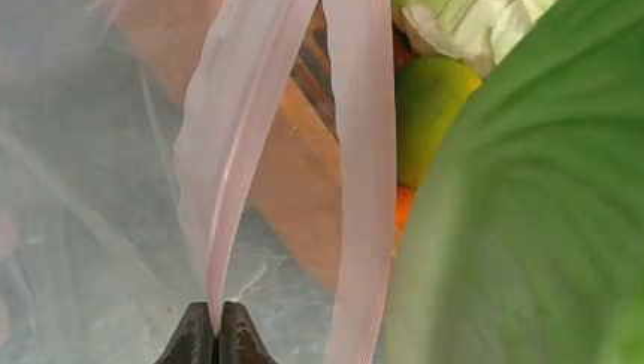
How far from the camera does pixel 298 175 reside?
401 millimetres

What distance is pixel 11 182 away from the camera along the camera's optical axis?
31.9cm

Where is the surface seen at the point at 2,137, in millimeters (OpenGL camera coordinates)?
(-166, 23, -317)

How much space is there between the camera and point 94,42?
34.3cm

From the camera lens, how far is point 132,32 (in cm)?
35.4

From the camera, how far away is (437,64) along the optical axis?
368mm

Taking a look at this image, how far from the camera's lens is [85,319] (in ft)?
1.106

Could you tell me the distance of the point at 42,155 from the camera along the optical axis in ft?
1.073

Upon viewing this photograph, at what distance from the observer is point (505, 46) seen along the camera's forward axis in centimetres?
37.6

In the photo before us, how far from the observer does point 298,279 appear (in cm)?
40.6

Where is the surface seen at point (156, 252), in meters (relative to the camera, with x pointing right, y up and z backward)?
(-0.095, -0.041, -0.359)
